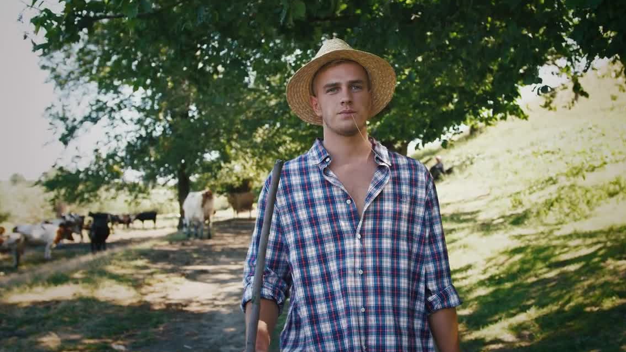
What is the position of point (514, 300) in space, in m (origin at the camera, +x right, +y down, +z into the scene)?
(2.97, 1.84, 7.97)

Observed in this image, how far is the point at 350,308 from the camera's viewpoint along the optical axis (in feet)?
7.64

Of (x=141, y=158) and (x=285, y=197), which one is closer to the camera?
(x=285, y=197)

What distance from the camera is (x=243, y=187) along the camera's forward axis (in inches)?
1653

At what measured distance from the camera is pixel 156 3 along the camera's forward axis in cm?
586

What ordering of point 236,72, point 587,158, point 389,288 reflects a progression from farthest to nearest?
point 587,158 > point 236,72 > point 389,288

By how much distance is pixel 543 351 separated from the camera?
5.94 meters

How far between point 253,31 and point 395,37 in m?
2.17

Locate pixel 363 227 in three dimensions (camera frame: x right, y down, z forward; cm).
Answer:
(22, 23, 241)

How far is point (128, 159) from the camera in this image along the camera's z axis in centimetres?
2461

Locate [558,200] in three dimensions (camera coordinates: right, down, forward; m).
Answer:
(6.07, 0.60, 13.33)

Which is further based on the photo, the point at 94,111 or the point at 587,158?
the point at 94,111

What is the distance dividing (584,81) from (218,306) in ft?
82.2

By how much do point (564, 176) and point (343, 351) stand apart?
15.4 meters

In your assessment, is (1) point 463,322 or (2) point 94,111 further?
(2) point 94,111

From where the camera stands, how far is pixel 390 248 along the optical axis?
239 cm

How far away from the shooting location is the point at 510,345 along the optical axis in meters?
6.54

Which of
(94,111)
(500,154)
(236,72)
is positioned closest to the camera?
(236,72)

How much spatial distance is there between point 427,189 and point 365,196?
12.0 inches

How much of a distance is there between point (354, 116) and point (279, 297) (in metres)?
0.91

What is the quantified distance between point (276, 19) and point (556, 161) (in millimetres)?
15329

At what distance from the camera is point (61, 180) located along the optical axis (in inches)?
935

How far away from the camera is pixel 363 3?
693cm
